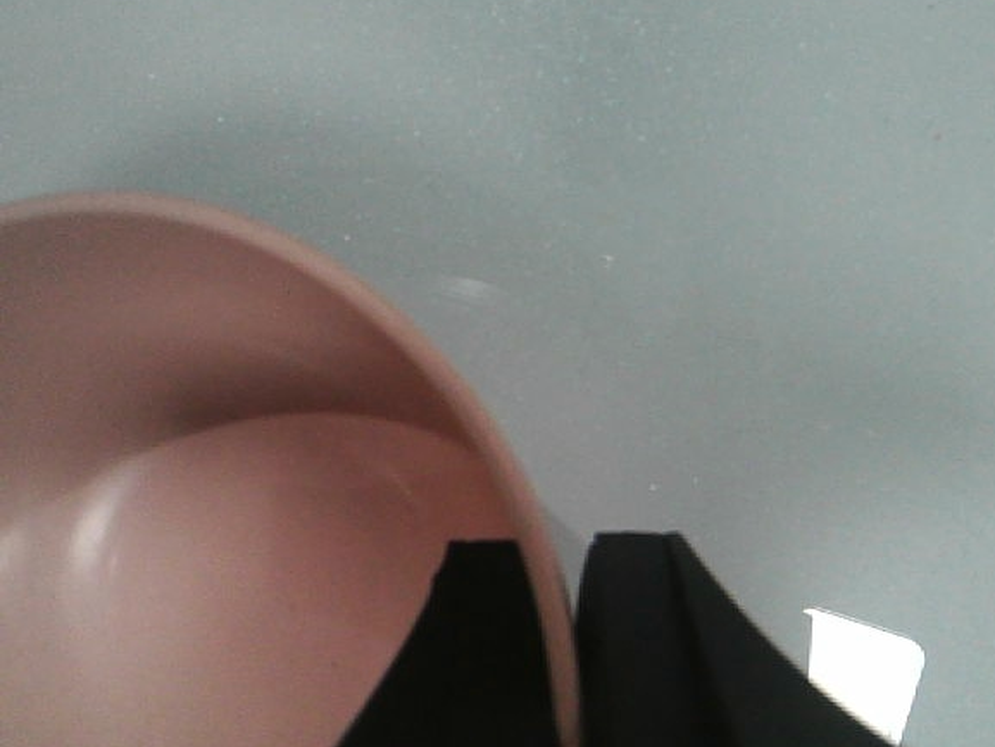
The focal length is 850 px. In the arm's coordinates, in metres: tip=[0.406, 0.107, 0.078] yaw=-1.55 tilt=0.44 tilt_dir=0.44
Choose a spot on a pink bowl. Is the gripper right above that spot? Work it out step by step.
Pink bowl: pixel (247, 461)
Spot straight below the gripper: (569, 604)
Error right in the picture ≈ -0.059 m
Error up in the picture ≈ 0.019 m
Picture right, in the arm's axes = (cos(yaw), sin(yaw)) = (cos(-1.55), sin(-1.55)) = (0.021, -1.000)
Picture up, in the arm's axes = (-sin(yaw), cos(yaw)) = (1.000, 0.021)
Move = error right * picture right + error up * picture up = -0.059 * (0.021, -1.000) + 0.019 * (1.000, 0.021) = (0.018, 0.059) m
New position = tip + move = (0.406, 0.107) + (0.018, 0.059) = (0.424, 0.166) m
Distance to move = sqrt(0.018^2 + 0.059^2) = 0.062 m
Lined up (within 0.02 m)? 0.062 >= 0.02, so no
